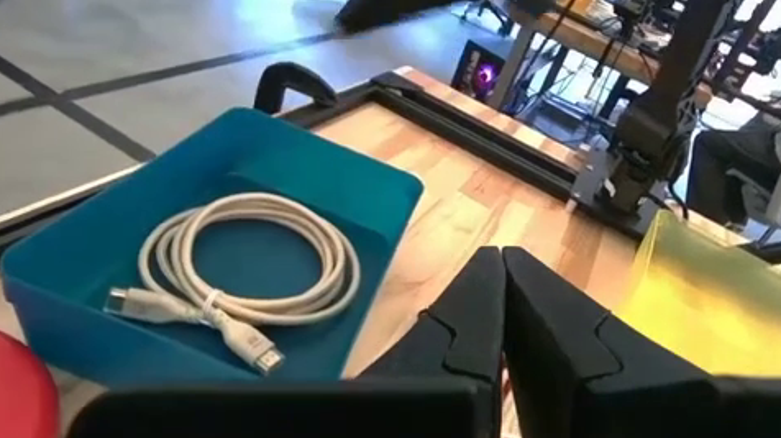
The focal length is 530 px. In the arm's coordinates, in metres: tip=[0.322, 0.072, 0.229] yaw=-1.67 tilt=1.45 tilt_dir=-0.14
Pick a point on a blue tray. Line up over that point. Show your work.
Blue tray: at (248, 153)
Spot straight below the gripper: below the image
Error right in the image ≈ -0.154 m
Error up in the image ≈ 0.364 m
Image right, in the arm's axes = (cos(yaw), sin(yaw)) = (cos(-1.67), sin(-1.67)) = (-0.099, -0.995)
Image up, in the arm's axes = (-sin(yaw), cos(yaw)) = (0.995, -0.099)
Move = error right * image right + error up * image up = -0.154 * (-0.099, -0.995) + 0.364 * (0.995, -0.099) = (0.377, 0.117) m
Target = tip + move = (0.322, 0.072) + (0.377, 0.117) = (0.699, 0.189) m
Length of the move = sqrt(0.377^2 + 0.117^2) = 0.395 m
Lined up already (within 0.02 m)? 0.395 >= 0.02, so no
